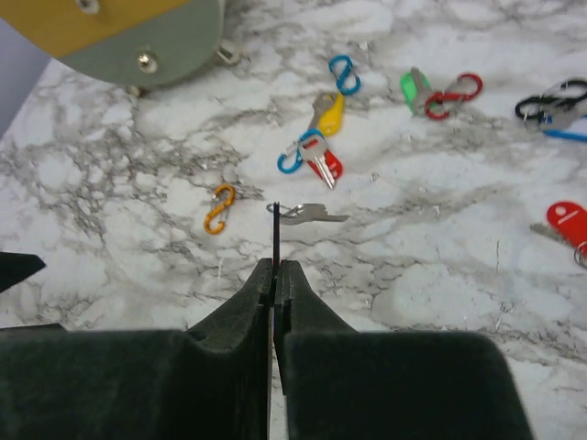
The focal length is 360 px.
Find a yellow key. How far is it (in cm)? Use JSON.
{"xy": [331, 121], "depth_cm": 33.7}
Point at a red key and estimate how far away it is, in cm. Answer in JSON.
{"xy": [565, 215], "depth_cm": 23.5}
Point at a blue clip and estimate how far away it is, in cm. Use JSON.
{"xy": [347, 71], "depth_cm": 35.2}
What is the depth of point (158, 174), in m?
0.412
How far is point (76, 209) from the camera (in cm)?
44.8
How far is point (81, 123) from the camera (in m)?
0.520
